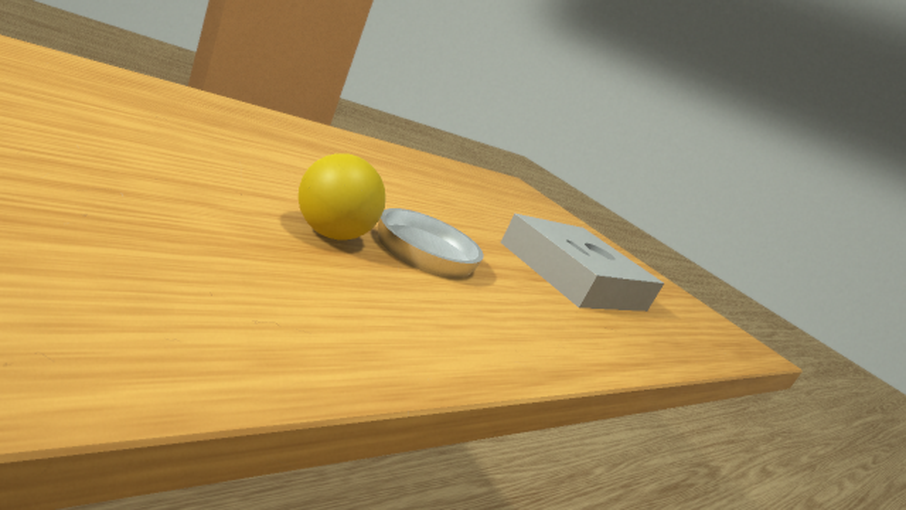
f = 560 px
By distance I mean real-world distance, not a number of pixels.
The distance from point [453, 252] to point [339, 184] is 14.7 cm.
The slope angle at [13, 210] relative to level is 0°.
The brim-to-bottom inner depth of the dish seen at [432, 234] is 1.4 cm.
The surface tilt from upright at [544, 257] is 0°.
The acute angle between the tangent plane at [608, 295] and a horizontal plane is 90°.
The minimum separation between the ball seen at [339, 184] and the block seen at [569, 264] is 19.6 cm.
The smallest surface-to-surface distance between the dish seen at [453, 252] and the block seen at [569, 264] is 8.8 cm.
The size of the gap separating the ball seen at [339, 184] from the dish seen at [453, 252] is 1.3 cm.
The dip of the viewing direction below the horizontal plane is 19°.
